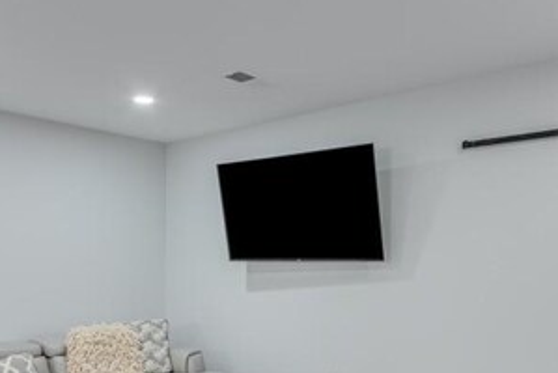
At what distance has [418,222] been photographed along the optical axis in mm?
3804

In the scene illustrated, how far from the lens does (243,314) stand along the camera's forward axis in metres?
4.75

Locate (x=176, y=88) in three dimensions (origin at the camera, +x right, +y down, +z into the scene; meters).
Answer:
(-0.66, -0.62, 3.85)

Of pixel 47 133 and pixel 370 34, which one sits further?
pixel 47 133

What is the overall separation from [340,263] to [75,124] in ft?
8.14

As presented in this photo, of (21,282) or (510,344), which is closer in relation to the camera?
(510,344)

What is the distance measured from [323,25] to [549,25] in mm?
1097

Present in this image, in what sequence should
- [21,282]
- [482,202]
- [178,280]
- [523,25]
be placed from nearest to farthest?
[523,25] < [482,202] < [21,282] < [178,280]

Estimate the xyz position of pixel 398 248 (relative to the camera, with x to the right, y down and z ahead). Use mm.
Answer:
(822, 439, 3880)

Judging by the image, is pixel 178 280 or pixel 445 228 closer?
pixel 445 228

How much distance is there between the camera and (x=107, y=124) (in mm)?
4841

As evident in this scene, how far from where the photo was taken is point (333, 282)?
13.7ft

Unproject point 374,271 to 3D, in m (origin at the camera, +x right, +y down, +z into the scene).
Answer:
(0.67, 0.61, 3.98)

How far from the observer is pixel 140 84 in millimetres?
3779

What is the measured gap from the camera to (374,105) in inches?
163

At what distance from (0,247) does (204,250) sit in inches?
64.1

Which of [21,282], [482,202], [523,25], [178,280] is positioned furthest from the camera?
[178,280]

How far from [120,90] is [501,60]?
7.83ft

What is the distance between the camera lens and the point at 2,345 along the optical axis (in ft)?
12.8

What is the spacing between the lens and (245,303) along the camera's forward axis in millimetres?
4741

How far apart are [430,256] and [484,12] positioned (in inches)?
63.1

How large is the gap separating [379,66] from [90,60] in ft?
5.43

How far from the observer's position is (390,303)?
3858 mm
